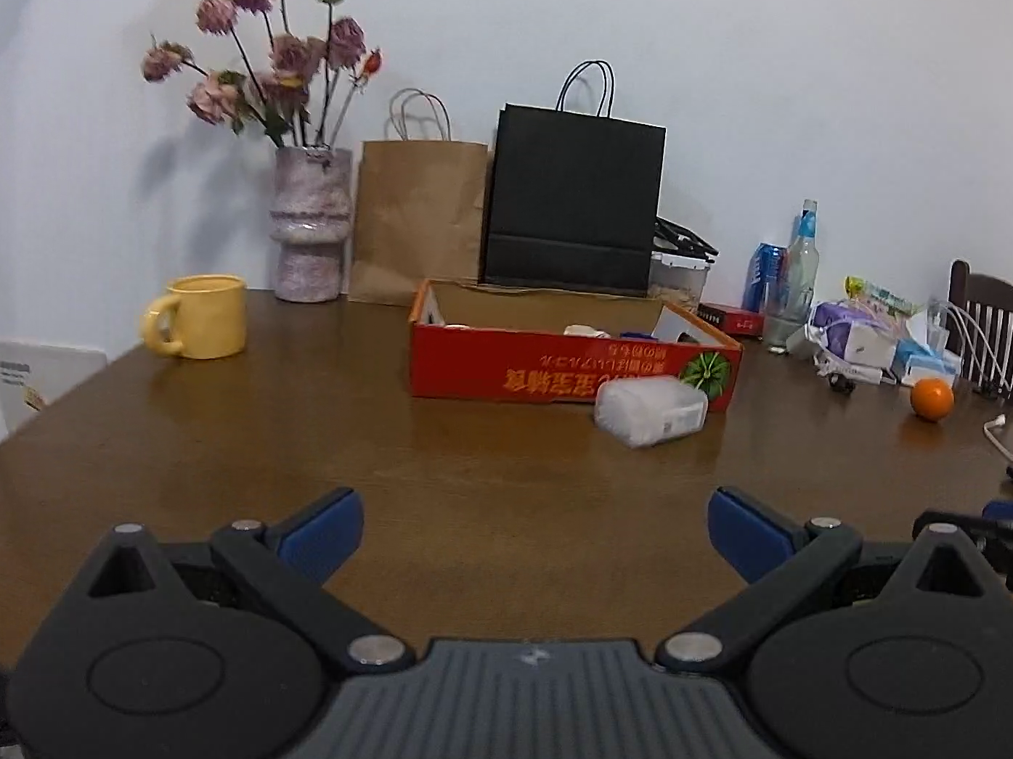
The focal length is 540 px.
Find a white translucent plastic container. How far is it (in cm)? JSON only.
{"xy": [643, 412], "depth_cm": 43.6}
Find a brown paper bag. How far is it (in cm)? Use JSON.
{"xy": [421, 189], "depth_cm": 79.9}
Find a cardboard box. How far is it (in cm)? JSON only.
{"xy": [494, 343], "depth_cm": 48.1}
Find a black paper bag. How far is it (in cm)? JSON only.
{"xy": [574, 186], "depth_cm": 78.0}
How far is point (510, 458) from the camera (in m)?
0.40
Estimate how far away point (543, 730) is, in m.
0.05
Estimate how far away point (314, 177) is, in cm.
71.2
